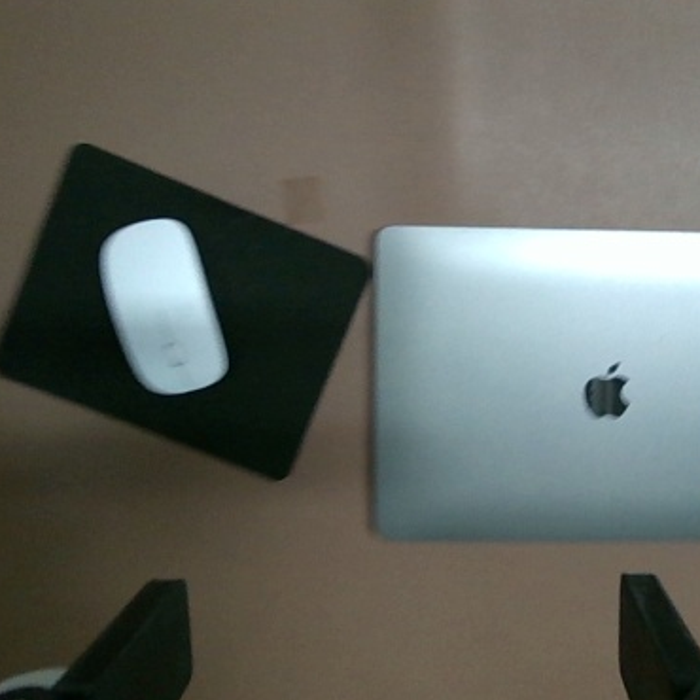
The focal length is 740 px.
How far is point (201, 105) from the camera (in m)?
0.46
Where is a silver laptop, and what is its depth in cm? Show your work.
Location: (581, 383)
Opposite edges: (600, 537), (603, 231)
Span in pixels = √((603 − 600)² + (537 − 231)²) = 306 px
Actual span ≈ 20.8 cm
Distance from the camera = focal length × actual span ÷ span in pixels = 740 × 20.8 ÷ 306 = 50.3 cm
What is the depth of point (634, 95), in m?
0.48
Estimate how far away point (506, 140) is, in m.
0.48
